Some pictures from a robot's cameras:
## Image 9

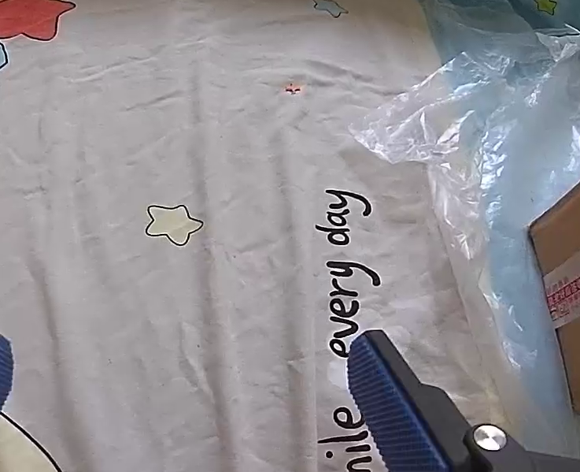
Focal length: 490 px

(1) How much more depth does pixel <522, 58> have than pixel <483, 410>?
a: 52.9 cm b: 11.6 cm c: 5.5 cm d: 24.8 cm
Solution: b
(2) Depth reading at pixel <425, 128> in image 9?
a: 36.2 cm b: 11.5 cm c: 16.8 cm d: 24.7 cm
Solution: a
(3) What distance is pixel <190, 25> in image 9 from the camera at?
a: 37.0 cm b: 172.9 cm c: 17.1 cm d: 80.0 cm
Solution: a
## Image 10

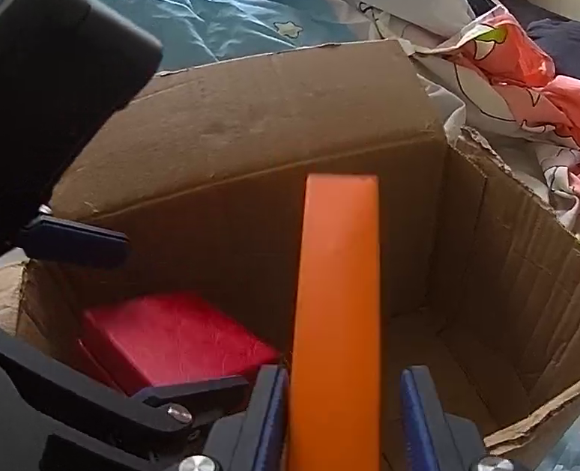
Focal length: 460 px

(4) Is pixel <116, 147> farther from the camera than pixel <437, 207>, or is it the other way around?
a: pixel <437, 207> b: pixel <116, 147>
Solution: a
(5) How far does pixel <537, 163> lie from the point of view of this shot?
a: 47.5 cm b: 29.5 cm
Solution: a
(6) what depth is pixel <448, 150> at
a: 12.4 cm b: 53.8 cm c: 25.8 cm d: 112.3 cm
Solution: c
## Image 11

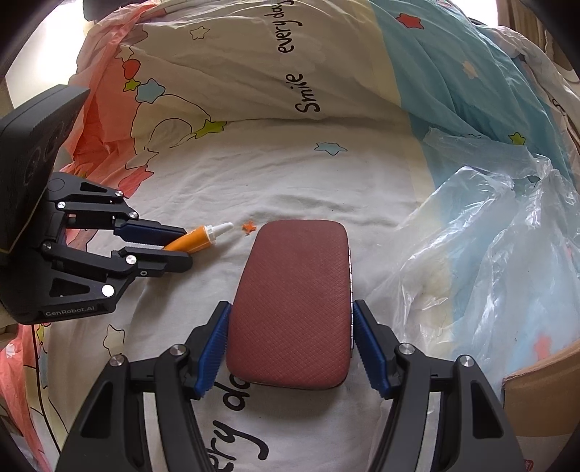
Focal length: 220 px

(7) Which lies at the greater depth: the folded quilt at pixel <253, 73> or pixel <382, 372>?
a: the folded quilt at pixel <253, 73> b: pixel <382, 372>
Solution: a
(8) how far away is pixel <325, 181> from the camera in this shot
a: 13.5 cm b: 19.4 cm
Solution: b
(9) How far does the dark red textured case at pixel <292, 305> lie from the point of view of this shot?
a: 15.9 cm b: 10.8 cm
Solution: b
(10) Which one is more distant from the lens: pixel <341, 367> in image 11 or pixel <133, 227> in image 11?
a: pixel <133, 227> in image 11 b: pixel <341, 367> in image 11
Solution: a
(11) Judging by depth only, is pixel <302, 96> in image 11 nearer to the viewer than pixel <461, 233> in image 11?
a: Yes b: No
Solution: b
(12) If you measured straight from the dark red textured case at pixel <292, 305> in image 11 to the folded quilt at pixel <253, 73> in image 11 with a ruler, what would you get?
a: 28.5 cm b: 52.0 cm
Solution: a
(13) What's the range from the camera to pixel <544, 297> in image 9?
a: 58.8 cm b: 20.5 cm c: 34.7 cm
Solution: c
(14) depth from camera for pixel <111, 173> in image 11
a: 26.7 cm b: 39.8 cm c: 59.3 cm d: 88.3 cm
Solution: a
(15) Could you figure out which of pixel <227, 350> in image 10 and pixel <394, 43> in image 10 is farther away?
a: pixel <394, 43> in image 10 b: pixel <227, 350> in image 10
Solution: a
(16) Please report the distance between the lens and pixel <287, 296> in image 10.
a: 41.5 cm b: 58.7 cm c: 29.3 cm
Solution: c
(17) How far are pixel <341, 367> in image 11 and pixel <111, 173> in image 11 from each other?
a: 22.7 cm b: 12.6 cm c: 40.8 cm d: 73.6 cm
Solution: c
